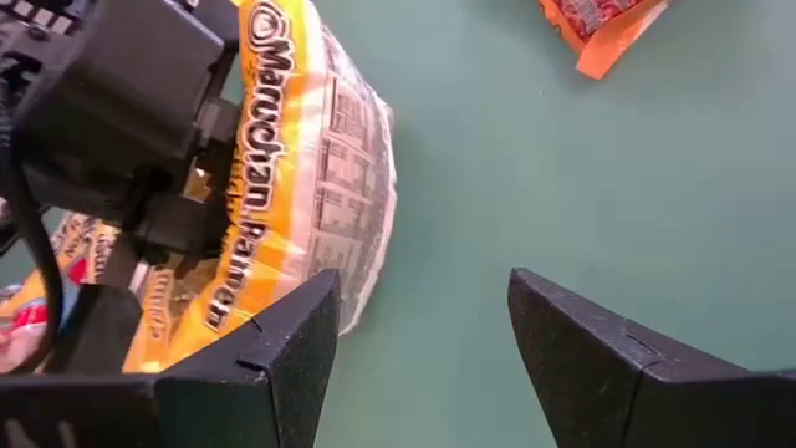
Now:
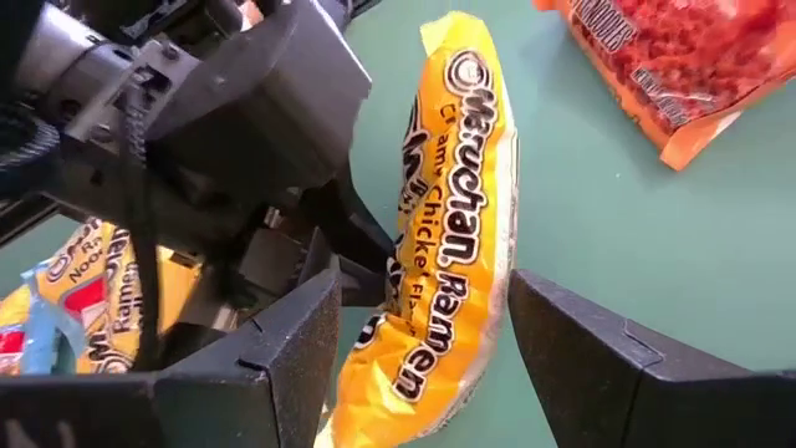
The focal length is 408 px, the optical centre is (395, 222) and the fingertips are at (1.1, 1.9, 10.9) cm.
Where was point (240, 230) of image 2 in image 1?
[141, 198]
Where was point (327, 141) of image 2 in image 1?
[166, 115]
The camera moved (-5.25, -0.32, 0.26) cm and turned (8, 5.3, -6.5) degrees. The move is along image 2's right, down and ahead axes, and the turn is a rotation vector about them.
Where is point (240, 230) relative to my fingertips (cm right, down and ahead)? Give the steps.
Same point in image 1: (141, 198)
Lens distortion: small
Corrected for the turn = (141, 198) rotated by (-8, -5.3, 6.5) degrees = (88, 223)
Disparity in x = 88 - 240 = -152 px
Pixels from centre = 88 - 395 = -307 px
Depth = (focal length * move right - pixels from centre * move ahead) / disparity = (408 * (-5.25) - (-307) * 0.26) / (-152) = (-2142 - (-79.82)) / (-152) = -2062.18 / (-152) = 13.6 cm
Right of the camera = (x - centre x) * depth / focal length = (240 - 395) * 13.6 / 408 = -5.2 cm
Down from the camera = (y - centre y) * depth / focal length = (230 - 222) * 13.6 / 408 = 0.3 cm
Offset = (right, down, depth) - fingertips = (-5.2, 0.3, 13.6) - (1.1, 1.9, 10.9) = (-6.3, -1.6, 2.7) cm
Between the fingers? no
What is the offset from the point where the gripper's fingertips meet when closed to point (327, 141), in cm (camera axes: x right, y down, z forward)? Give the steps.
Same point in image 1: (166, 115)
Lens distortion: small
Corrected for the turn = (166, 115) rotated by (-8, -5.3, 6.5) degrees = (133, 142)
Disparity in x = 133 - 327 = -194 px
Pixels from centre = 133 - 395 = -262 px
Depth = (focal length * move right - pixels from centre * move ahead) / disparity = (408 * (-5.25) - (-262) * 0.26) / (-194) = (-2142 - (-68.12)) / (-194) = -2073.88 / (-194) = 10.7 cm
Right of the camera = (x - centre x) * depth / focal length = (327 - 395) * 10.7 / 408 = -1.8 cm
Down from the camera = (y - centre y) * depth / focal length = (141 - 222) * 10.7 / 408 = -2.1 cm
Offset = (right, down, depth) - fingertips = (-1.8, -2.1, 10.7) - (1.1, 1.9, 10.9) = (-2.9, -4.0, -0.2) cm
Between the fingers? no
